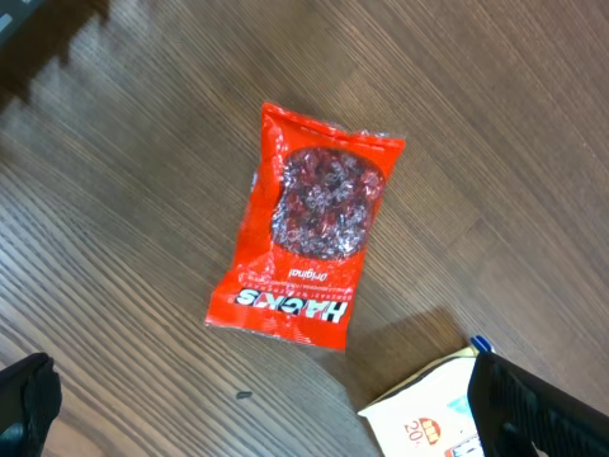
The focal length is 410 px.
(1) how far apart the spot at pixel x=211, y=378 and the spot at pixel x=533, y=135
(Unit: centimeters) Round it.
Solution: 33cm
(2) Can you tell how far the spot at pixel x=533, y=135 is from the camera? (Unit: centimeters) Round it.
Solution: 36cm
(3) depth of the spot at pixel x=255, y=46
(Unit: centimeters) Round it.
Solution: 28cm
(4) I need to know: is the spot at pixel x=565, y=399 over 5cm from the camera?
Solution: yes
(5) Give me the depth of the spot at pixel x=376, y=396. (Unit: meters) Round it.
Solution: 0.36m
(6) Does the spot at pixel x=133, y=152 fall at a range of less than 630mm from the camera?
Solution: yes
